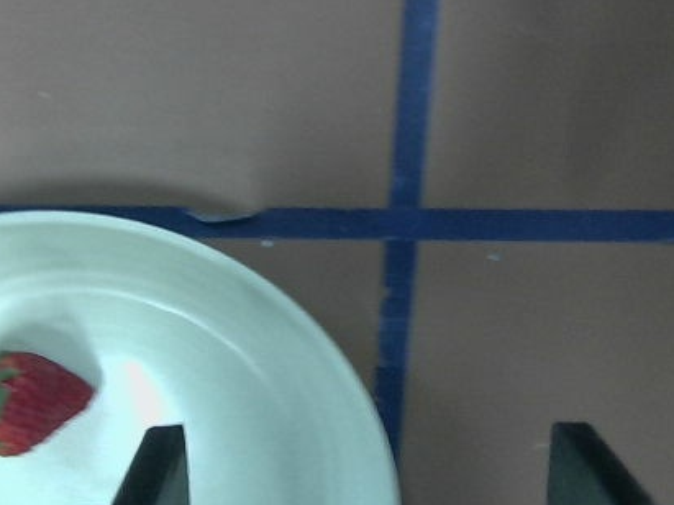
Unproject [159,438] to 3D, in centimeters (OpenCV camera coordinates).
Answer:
(-3.3, 3.5, 14.3)

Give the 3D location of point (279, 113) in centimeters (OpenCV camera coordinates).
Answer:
(-1.6, -3.9, 21.7)

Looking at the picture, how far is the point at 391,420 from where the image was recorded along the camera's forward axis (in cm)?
24.2

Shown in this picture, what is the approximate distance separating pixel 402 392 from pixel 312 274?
0.156 ft

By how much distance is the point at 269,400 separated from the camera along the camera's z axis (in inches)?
9.14

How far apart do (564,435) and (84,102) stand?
0.155 m

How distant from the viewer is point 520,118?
0.218m

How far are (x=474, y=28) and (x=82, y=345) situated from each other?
0.146m

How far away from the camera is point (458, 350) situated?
236mm

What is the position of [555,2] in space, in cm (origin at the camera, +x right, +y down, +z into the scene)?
(5.9, -6.7, 21.0)

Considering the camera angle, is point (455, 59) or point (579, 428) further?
point (455, 59)

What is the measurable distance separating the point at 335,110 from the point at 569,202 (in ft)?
0.239

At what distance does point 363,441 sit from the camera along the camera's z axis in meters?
0.220

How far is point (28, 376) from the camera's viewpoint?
21.3cm

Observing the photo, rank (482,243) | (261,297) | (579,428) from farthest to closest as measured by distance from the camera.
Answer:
(482,243) > (261,297) > (579,428)

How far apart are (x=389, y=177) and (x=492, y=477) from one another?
0.104 meters

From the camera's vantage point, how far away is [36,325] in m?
0.227

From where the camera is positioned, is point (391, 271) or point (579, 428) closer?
point (579, 428)

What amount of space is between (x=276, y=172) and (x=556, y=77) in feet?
0.270

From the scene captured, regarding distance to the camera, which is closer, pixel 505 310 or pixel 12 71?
pixel 12 71

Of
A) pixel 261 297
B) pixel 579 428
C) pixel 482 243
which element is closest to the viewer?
pixel 579 428

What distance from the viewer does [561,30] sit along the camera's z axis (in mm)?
212

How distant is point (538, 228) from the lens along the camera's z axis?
22.7cm
